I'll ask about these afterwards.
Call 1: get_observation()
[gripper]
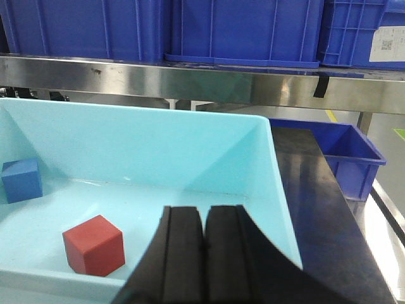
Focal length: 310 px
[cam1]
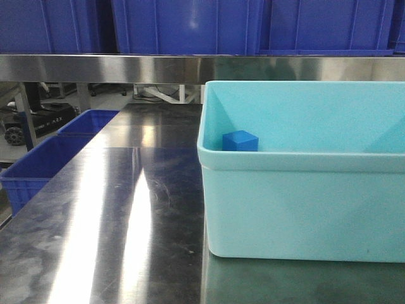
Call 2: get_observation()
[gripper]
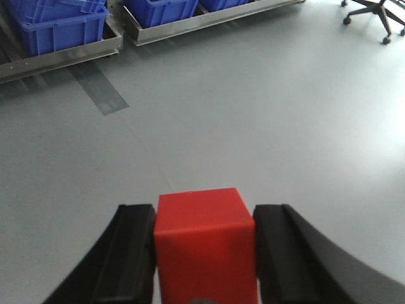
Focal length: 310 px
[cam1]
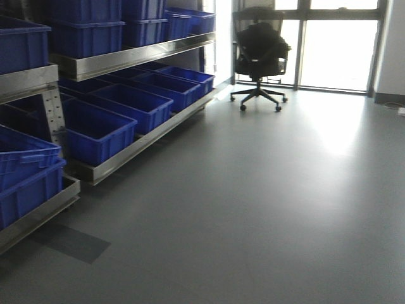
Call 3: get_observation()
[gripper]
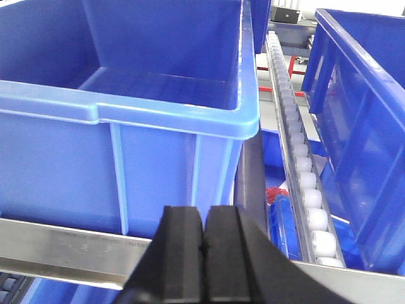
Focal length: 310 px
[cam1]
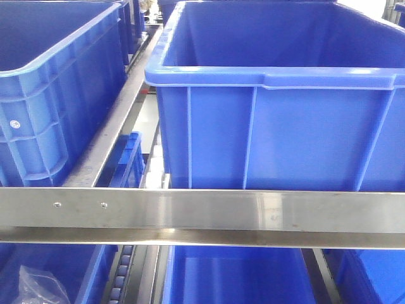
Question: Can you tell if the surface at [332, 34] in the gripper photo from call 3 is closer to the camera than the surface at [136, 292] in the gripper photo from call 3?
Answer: no

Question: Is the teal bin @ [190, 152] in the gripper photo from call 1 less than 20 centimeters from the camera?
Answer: no

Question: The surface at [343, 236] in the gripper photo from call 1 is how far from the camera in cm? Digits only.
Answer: 30.1

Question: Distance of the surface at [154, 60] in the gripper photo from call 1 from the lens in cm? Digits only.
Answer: 63.7

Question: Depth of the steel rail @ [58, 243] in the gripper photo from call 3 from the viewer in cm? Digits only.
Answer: 31.8

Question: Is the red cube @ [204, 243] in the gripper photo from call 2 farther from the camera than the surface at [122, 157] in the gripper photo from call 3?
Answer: no

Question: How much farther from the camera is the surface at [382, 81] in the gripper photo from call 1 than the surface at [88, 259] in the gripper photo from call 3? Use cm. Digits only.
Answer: 19.1

